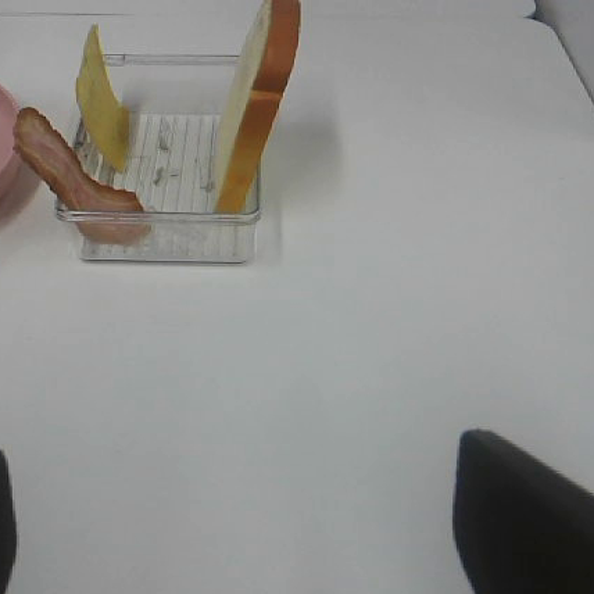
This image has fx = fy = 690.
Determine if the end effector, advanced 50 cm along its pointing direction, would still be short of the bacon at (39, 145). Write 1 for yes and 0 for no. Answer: 0
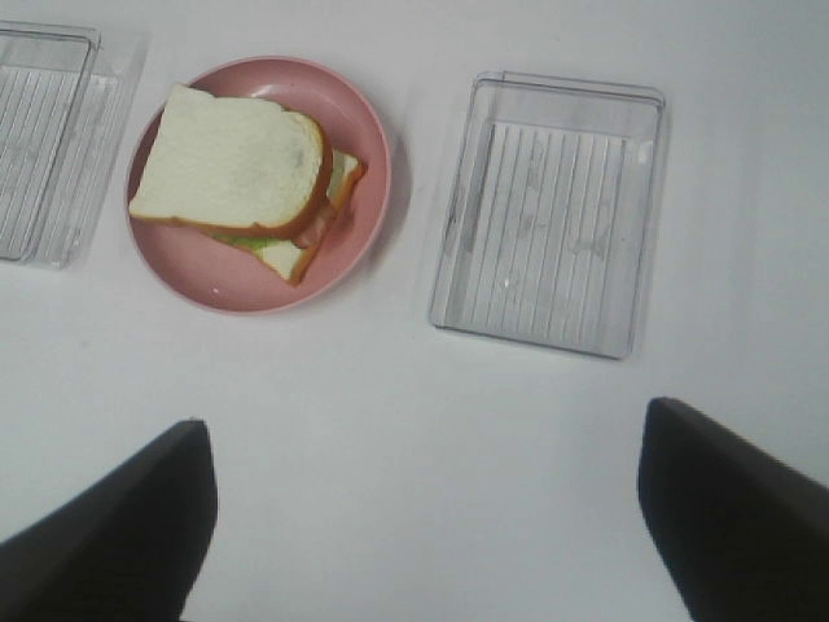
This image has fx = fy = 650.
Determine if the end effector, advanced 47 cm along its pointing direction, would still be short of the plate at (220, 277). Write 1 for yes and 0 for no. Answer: 0
